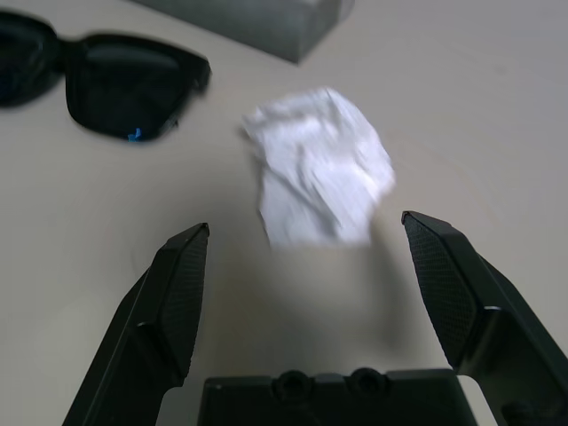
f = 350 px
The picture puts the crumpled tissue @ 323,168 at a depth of 15.0 cm.
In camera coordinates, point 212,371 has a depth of 11.2 cm.
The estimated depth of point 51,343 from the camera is 11.4 cm.
